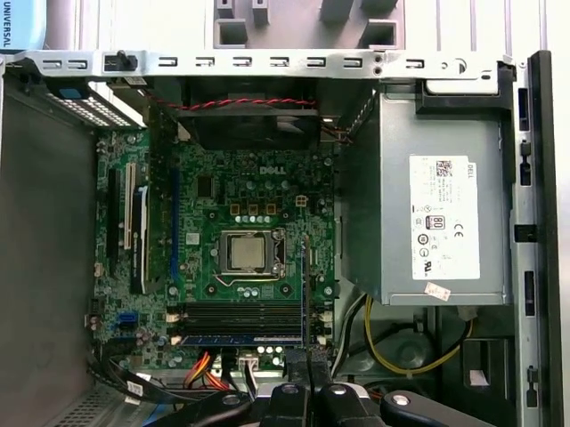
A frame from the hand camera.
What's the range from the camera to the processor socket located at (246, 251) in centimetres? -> about 35.3cm
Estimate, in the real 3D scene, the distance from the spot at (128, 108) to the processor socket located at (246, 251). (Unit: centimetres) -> about 16.8cm
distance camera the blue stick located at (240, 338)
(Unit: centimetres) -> about 34.2cm
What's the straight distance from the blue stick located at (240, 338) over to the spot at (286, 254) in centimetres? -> about 9.3cm
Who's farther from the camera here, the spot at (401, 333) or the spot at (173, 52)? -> the spot at (401, 333)
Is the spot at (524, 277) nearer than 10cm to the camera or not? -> no
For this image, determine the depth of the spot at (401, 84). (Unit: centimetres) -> about 22.0cm
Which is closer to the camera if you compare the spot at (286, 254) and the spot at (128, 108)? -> the spot at (128, 108)
